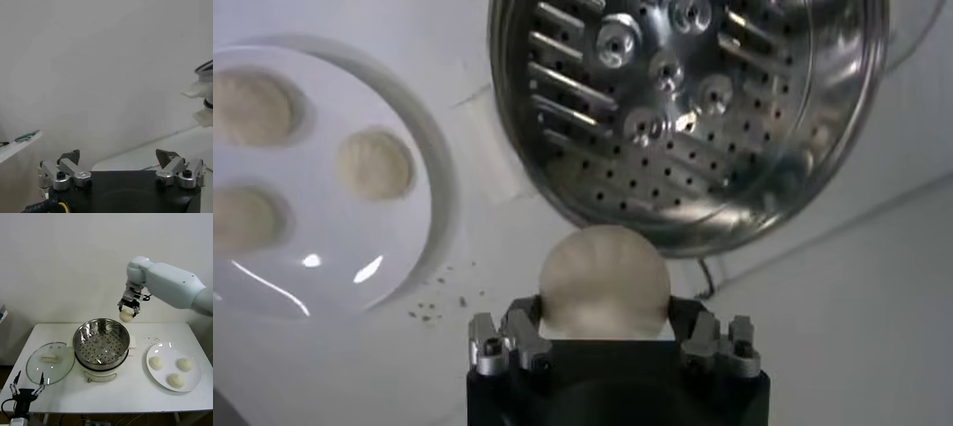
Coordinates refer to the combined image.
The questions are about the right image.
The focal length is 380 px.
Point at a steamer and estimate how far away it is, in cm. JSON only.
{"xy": [686, 110], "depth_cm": 34.5}
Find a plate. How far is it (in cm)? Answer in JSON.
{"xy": [386, 232], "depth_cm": 48.2}
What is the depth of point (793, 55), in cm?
33.1
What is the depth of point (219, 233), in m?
0.414
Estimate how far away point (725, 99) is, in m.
0.342
